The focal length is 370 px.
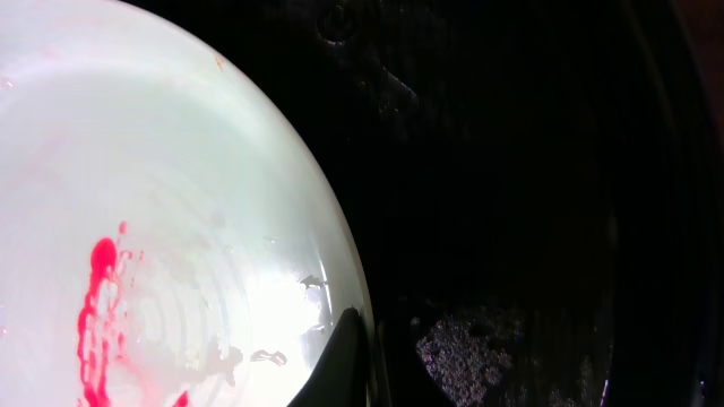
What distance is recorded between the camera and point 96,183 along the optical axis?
117mm

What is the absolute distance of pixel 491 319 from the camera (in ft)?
0.366

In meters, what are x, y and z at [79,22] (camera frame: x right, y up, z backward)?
(-0.085, 0.055, -0.111)

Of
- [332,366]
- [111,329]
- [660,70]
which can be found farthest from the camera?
[111,329]

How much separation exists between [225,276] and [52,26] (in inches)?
3.72

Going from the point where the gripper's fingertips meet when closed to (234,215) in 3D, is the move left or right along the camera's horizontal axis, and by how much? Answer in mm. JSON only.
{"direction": "left", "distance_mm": 38}

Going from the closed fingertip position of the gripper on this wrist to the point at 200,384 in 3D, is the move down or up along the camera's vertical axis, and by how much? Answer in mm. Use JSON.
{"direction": "down", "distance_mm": 25}

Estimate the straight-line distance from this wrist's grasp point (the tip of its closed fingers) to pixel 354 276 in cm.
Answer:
1.8

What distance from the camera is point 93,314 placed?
122 mm

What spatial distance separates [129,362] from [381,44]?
0.430ft

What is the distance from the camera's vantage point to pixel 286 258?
111 millimetres

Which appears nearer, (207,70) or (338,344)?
(338,344)

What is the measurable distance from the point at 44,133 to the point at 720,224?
0.671ft

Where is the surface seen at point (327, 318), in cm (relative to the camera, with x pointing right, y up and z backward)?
(-0.9, -3.5, -10.9)

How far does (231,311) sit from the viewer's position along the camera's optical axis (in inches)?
4.51

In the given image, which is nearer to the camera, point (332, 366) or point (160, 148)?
point (332, 366)

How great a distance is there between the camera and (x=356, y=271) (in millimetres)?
107

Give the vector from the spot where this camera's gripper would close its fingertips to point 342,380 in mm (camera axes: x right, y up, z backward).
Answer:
(-3, 5, 34)

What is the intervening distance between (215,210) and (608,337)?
0.124 metres

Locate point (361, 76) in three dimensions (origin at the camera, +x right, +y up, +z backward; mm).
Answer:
(1, 37, -108)

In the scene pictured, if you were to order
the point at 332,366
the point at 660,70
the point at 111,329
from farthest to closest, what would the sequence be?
the point at 111,329
the point at 660,70
the point at 332,366

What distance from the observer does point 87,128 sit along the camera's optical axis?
0.116 metres

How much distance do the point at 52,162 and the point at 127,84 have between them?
38 mm

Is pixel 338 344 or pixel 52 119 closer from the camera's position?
pixel 338 344

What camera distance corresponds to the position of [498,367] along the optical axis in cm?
11.3

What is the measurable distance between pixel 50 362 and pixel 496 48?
17.7cm

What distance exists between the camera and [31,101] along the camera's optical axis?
0.387 feet
